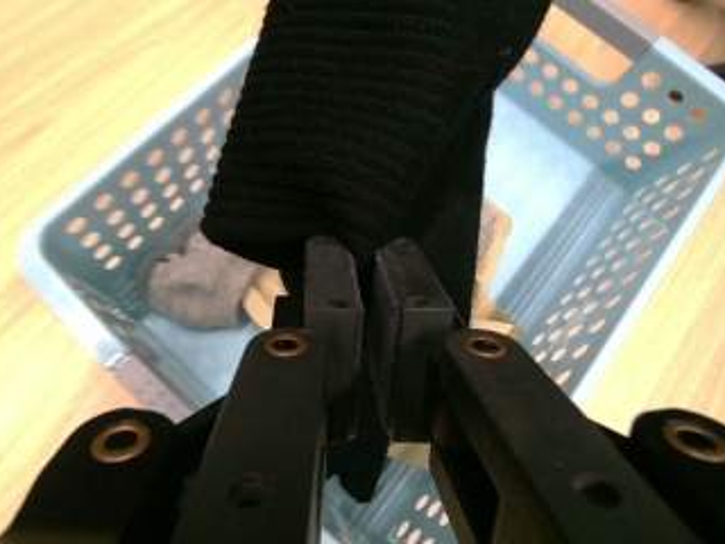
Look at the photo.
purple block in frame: NO.
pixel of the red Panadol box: Red Panadol box not visible.
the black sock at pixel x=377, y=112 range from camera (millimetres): 100
